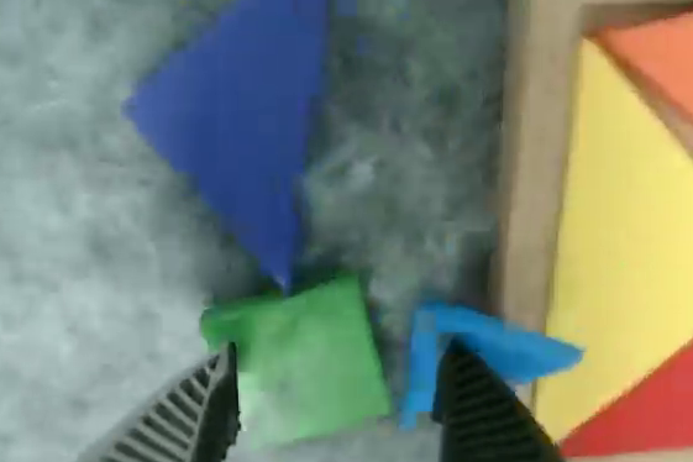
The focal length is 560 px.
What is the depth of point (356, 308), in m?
0.118
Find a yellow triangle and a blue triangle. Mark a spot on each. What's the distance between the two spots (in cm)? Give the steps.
Yellow triangle: at (623, 287), depth ≈ 11.9 cm
Blue triangle: at (225, 110), depth ≈ 10.2 cm
Offset in the image plane ≈ 8.8 cm
Depth offset = 11.9 - 10.2 = 1.7 cm
Distance = sqrt(offset in the image plane^2 + depth offset^2) = sqrt(8.8^2 + 1.7^2) = 9.0 cm
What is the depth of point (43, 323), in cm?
12.8
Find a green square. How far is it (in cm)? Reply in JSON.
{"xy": [310, 382], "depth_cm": 12.6}
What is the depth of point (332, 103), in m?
0.110
